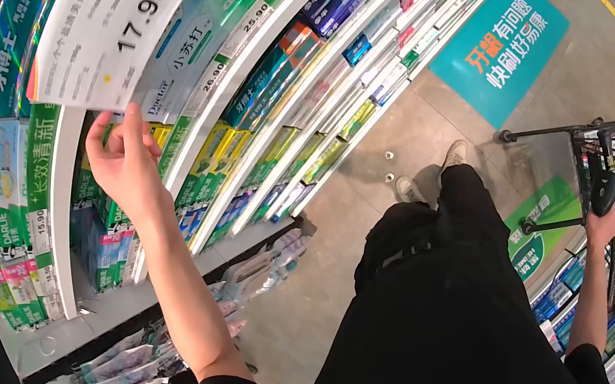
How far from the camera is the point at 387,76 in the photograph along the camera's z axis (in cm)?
95.0

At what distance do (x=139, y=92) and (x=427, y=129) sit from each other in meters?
1.281

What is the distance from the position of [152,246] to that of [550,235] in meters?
1.750

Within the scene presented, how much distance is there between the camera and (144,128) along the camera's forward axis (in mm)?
230

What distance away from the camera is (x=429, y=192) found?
1.271 metres

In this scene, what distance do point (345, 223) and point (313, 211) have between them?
0.626 feet

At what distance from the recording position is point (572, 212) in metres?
0.933

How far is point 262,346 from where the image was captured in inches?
75.62

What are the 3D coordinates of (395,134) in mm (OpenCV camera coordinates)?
(448, -294, 1268)

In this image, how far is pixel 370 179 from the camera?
53.18 inches

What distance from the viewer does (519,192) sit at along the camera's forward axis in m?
1.047

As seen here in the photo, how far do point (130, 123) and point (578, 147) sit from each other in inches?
49.34

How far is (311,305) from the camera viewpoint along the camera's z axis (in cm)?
167.0

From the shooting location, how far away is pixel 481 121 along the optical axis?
3.645 ft

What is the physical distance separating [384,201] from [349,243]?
12.97 inches

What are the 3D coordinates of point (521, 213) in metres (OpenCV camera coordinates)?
(1.151, 0.128, 1.073)

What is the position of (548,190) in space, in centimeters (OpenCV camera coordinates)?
(131.6, 0.4, 99.2)

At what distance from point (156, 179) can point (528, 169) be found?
5.002 ft
